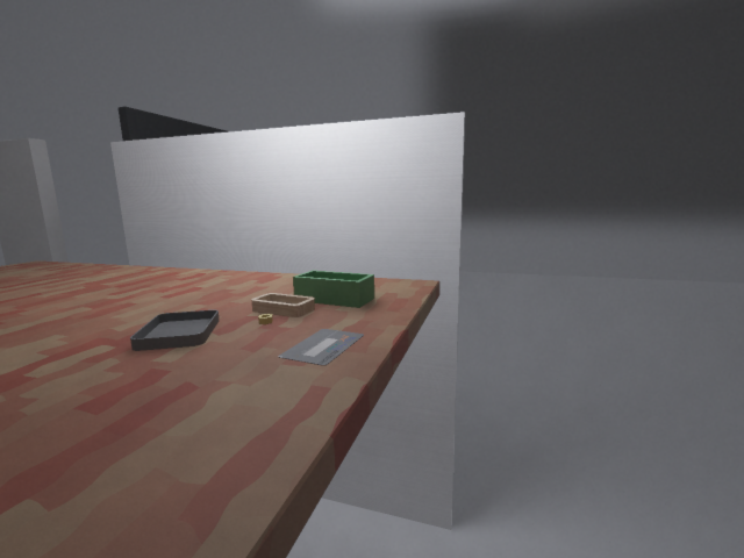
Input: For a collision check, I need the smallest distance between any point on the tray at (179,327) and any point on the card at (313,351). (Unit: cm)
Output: 10 cm.
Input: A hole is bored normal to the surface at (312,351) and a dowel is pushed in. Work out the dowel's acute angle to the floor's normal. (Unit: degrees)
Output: 0°.
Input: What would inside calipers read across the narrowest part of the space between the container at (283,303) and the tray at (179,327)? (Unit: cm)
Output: 5 cm.
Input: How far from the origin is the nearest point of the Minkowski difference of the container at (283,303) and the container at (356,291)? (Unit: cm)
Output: 2 cm.
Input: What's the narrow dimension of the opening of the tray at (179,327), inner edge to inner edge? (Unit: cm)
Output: 7 cm.
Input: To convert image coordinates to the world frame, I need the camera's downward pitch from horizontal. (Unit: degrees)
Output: 12°.
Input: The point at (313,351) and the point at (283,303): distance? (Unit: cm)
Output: 14 cm.
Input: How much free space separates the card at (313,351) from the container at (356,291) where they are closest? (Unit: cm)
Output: 9 cm.
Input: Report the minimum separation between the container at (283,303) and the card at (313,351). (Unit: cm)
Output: 6 cm.
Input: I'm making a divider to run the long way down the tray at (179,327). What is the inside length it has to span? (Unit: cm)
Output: 9 cm.
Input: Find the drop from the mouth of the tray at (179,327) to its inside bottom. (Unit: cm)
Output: 1 cm.
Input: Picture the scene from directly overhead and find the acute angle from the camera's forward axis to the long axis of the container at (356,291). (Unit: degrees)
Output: 66°.
